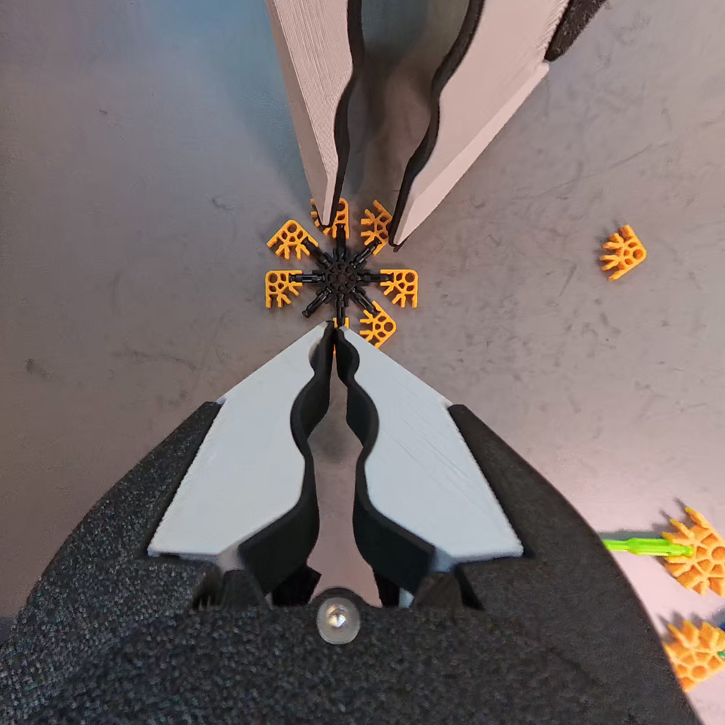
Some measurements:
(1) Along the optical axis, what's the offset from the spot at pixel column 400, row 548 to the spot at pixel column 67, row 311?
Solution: 3.4 inches
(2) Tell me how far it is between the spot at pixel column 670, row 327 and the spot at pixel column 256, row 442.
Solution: 6.5 inches
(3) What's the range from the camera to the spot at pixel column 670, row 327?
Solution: 6.3 inches
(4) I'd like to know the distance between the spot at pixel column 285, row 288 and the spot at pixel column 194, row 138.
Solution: 2.7 inches
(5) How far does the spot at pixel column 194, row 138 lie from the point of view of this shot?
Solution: 5.9 inches
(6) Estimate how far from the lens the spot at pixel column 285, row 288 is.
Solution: 6.0 inches
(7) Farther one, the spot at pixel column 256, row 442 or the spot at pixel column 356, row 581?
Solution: the spot at pixel column 356, row 581
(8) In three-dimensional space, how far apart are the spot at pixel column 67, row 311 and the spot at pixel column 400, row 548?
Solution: 6.5 inches
